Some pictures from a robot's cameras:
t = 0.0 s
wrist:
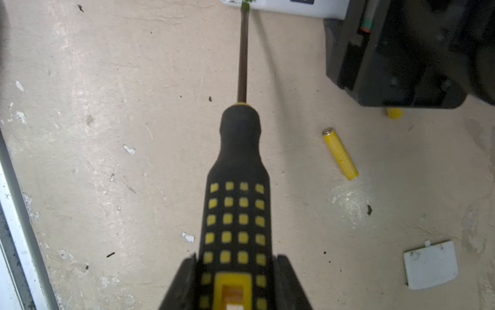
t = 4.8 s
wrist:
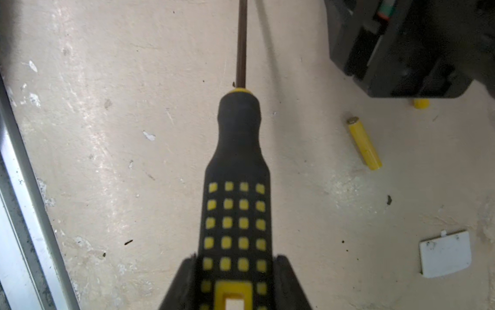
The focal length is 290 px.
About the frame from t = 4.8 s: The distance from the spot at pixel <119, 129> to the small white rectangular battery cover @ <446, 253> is 29.9 centimeters.
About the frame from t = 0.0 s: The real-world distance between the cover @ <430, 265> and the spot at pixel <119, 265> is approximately 26.9 centimeters.
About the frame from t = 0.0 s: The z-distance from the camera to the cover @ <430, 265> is 28.8 centimeters.
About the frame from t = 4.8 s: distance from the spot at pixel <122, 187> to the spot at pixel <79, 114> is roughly 5.8 centimeters
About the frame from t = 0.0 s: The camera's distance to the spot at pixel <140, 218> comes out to 23.4 centimeters.
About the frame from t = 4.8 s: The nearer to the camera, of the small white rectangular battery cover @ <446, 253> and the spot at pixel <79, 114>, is the spot at pixel <79, 114>.
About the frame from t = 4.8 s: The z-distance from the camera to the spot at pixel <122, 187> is 21.7 centimeters.
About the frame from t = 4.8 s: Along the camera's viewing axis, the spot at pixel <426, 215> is 27.7 centimeters out.
